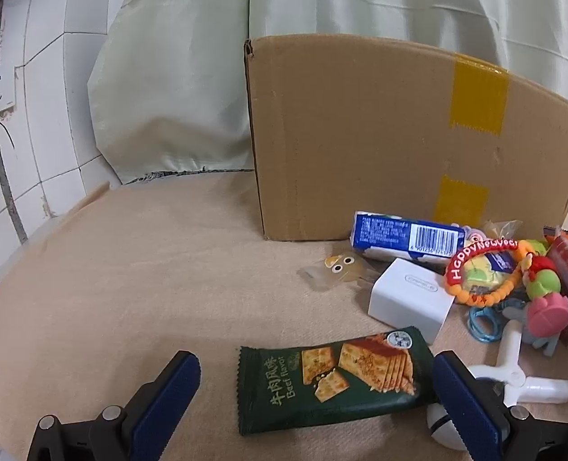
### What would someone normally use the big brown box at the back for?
storing or shipping things

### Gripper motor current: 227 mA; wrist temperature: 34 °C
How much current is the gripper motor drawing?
227 mA

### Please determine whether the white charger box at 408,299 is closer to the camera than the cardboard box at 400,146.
yes

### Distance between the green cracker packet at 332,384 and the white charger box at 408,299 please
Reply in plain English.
About 6.3 centimeters apart.

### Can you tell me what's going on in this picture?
A robot gripper is reaching over a brown surface where a green snack packet lies near small boxes and colourful trinkets, with a large box behind them.

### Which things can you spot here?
snack packet, white box, blue carton, cardboard box, colourful trinkets, curtain, tiles, gripper fingers

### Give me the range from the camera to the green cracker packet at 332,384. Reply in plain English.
10.1 centimeters from the camera.

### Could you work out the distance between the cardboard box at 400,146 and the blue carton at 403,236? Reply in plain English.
About 7.0 centimeters.

